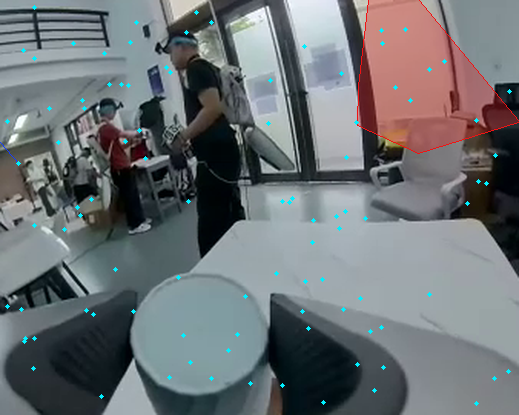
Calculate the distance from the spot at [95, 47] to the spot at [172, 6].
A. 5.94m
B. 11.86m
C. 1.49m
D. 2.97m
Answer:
C
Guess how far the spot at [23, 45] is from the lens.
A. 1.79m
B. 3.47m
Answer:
A
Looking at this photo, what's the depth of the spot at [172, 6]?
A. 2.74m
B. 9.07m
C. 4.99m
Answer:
A
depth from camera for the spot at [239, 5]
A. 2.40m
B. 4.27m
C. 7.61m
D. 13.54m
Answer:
A
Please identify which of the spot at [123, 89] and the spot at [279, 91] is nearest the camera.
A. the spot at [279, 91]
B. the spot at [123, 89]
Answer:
A
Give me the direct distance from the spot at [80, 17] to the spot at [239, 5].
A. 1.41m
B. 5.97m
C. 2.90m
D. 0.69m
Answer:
C
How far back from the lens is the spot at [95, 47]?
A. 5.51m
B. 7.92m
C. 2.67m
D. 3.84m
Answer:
C
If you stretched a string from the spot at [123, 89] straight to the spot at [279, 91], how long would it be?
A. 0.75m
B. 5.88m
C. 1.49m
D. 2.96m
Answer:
D
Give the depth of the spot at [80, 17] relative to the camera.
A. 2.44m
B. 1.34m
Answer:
A
